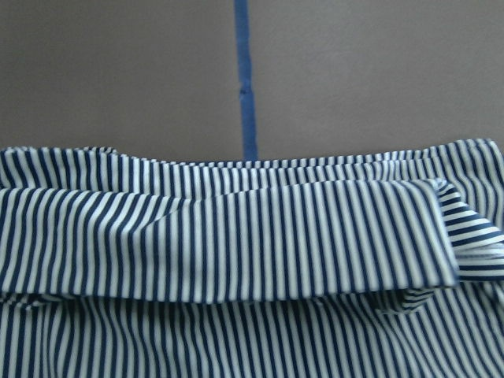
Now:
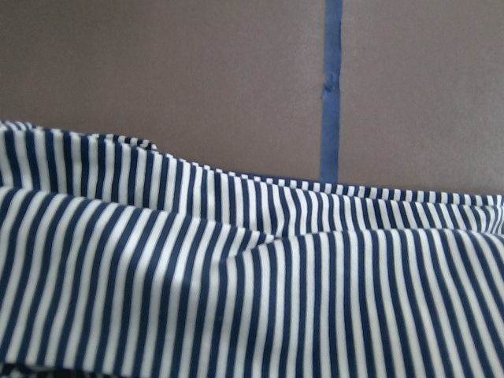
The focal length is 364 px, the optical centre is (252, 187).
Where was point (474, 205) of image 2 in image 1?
[365, 162]
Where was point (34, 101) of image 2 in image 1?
[36, 132]
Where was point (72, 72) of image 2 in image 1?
[59, 109]
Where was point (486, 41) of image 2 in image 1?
[370, 35]
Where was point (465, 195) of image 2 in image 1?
[358, 156]
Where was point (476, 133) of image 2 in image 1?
[367, 108]
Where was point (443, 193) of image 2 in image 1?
[339, 157]
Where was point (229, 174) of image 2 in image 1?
[170, 163]
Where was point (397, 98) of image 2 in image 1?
[298, 91]
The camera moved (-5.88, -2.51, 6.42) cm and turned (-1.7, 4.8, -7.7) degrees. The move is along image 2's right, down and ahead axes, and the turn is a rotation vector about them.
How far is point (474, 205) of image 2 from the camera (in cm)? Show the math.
Same point in image 1: (365, 162)
Lens distortion: small
Without the rotation = (365, 162) rotated by (1.7, -4.8, 7.7) degrees = (336, 165)
Disparity in x = 336 − 474 = -138 px
Pixels from centre = 336 − 252 = 84 px
Depth = (focal length × move right − pixels from centre × move ahead) ÷ disparity = (364 × (-5.88) − 84 × 6.42) ÷ (-138) = (-2140.32 − 539.28) ÷ (-138) = -2679.6 ÷ (-138) = 19.4 cm
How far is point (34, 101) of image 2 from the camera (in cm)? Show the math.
Same point in image 1: (36, 132)
Lens distortion: small
Without the rotation = (36, 132) rotated by (1.7, -4.8, 7.7) degrees = (2, 85)
Disparity in x = 2 − 34 = -32 px
Pixels from centre = 2 − 252 = -250 px
Depth = (focal length × move right − pixels from centre × move ahead) ÷ disparity = (364 × (-5.88) − (-250) × 6.42) ÷ (-32) = (-2140.32 − (-1605)) ÷ (-32) = -535.32 ÷ (-32) = 16.7 cm
